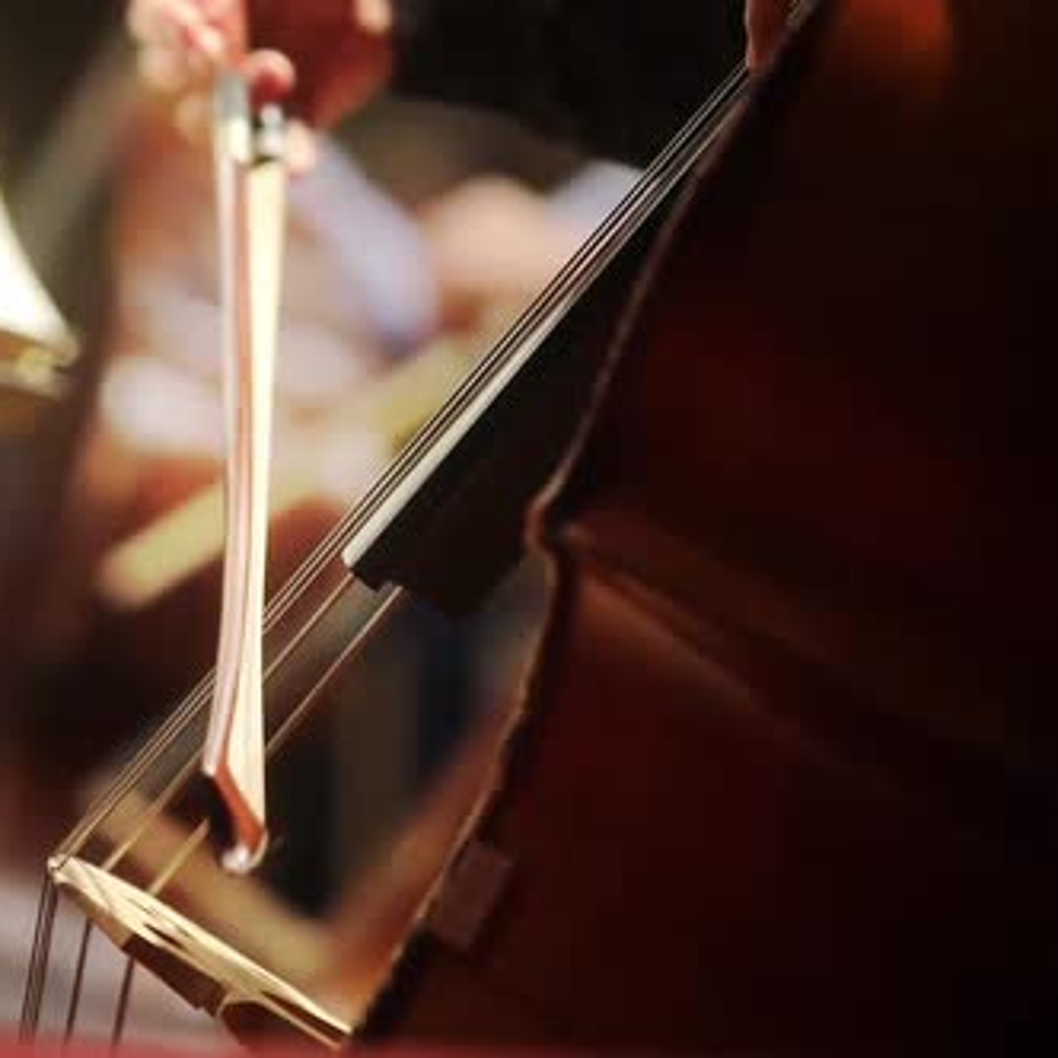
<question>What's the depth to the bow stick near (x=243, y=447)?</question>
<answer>About 1.362 metres</answer>
